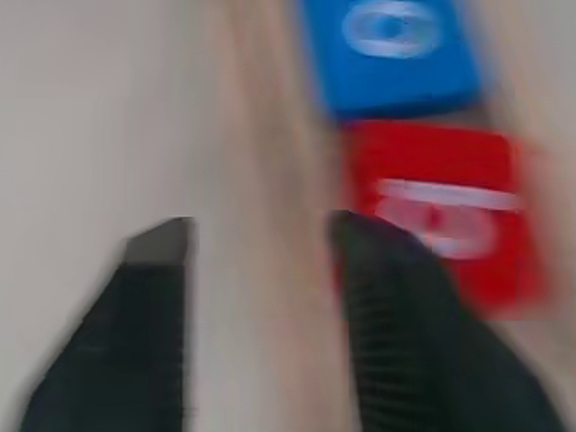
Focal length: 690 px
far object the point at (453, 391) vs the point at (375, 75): point at (375, 75)
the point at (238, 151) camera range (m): 0.14
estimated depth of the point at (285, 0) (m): 0.15
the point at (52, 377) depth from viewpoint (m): 0.07
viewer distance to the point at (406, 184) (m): 0.12
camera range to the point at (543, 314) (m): 0.13
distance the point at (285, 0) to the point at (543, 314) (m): 0.08
